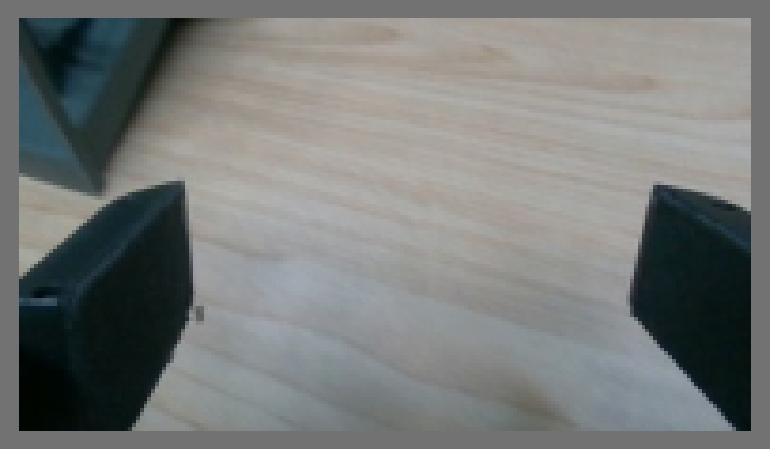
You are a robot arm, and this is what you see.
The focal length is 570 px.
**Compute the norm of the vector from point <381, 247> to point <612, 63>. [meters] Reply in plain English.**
roughly 0.103 metres

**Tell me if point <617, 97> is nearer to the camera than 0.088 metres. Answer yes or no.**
No.

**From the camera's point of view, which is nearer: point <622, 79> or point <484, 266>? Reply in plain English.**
Should be point <484, 266>.

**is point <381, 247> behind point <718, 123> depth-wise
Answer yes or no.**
No.

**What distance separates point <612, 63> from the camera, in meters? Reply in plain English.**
Approximately 0.184 metres.

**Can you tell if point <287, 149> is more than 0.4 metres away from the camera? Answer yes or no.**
No.

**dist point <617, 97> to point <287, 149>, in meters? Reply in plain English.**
About 0.102 metres.

